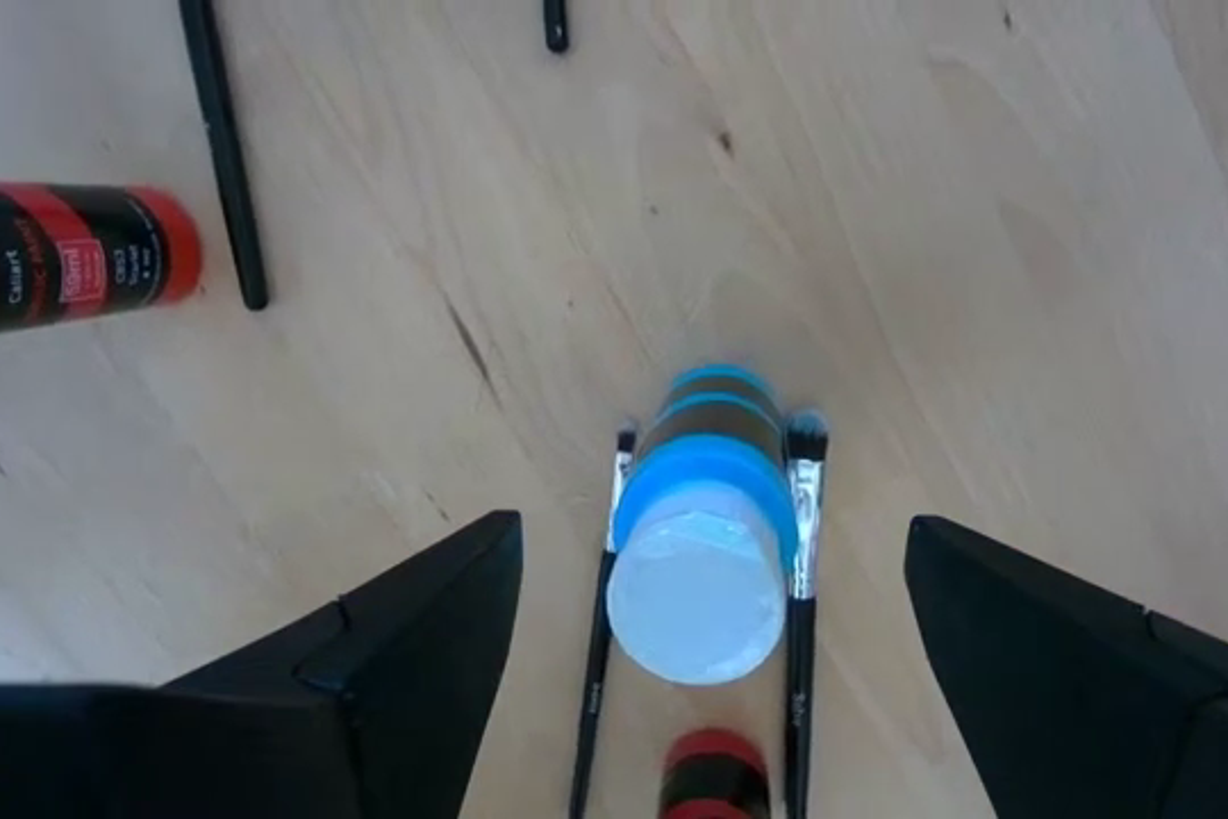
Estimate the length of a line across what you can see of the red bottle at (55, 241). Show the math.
Real span ≈ 3.3 cm
Endpoints: (55, 185), (55, 321)
Apparent span = 321 − 185 = 136 px
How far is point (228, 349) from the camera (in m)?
0.219
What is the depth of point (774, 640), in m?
0.111
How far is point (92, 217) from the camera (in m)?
0.176
